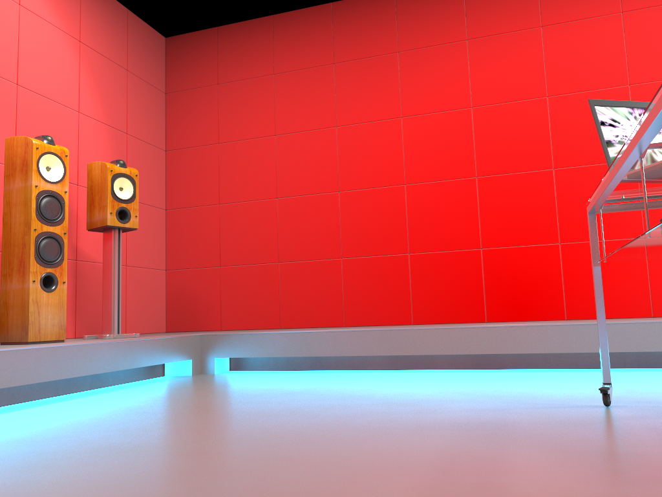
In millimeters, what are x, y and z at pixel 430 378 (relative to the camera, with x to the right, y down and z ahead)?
(508, 659, 2915)

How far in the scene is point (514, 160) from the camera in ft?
12.8

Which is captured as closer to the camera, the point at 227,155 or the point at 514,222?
the point at 514,222

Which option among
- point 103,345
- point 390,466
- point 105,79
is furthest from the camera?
point 105,79

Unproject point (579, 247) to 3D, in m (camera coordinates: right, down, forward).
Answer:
(1.61, -0.01, 3.72)

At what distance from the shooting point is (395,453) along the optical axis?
1362mm

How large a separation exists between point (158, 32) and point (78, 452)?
4.15 m

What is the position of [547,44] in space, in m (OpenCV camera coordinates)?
(1.48, -1.39, 3.91)

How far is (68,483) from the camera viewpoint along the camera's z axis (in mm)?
1213

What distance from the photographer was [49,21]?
366 centimetres

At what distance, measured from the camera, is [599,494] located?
1012mm

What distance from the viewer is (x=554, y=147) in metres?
3.83

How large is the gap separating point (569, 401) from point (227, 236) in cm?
307

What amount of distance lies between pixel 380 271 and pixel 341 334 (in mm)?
905

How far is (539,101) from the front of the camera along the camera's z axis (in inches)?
153

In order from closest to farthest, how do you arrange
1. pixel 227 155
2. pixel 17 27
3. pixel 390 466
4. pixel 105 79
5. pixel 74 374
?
pixel 390 466 < pixel 74 374 < pixel 17 27 < pixel 105 79 < pixel 227 155

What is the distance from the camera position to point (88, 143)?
12.9 feet

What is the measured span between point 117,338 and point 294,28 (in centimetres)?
276

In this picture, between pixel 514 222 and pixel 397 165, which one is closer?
pixel 514 222

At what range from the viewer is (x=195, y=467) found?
1.30 metres

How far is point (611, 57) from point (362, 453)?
3464mm

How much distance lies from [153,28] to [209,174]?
1.33 metres

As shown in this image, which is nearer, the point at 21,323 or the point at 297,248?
the point at 21,323
